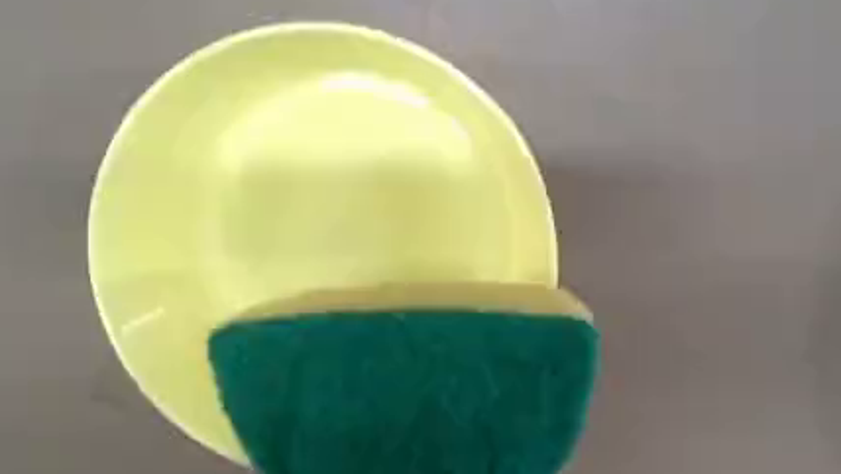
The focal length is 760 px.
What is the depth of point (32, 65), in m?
0.222
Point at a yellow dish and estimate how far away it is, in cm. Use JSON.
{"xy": [299, 158], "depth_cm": 22.5}
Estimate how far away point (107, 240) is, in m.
0.194
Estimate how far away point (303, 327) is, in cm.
11.5
